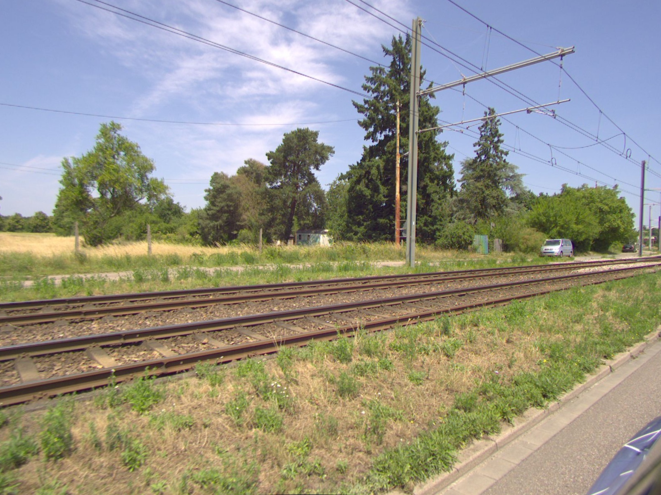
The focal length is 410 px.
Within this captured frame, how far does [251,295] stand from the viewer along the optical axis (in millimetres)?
9088

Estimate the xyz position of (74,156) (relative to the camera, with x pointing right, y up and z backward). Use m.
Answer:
(-21.27, 7.25, -32.87)

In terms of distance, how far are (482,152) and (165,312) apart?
43968mm

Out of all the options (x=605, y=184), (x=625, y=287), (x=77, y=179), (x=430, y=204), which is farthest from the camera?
(x=605, y=184)

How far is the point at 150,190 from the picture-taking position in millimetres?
36038

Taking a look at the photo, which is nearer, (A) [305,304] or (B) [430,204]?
(A) [305,304]

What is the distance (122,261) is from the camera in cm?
1654

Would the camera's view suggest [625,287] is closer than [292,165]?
Yes

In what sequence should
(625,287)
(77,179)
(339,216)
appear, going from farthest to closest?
(339,216), (77,179), (625,287)

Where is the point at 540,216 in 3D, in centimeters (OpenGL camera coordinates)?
(2556, 369, -5168)

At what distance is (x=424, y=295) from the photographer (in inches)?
402

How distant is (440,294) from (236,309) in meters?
5.34

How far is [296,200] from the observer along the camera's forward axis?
53069 mm

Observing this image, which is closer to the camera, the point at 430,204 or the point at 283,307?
the point at 283,307

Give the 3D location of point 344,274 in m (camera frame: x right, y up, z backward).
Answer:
(0.47, -0.91, -14.65)

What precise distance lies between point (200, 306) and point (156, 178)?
31.5m

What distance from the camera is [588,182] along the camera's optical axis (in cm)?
6857

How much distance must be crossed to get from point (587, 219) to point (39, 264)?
55.6 m

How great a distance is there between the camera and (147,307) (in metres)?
7.54

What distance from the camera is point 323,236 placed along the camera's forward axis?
168 ft

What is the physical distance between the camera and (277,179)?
160 feet

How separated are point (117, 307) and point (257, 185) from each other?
54.4 meters

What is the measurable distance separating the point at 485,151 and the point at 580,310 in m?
41.6
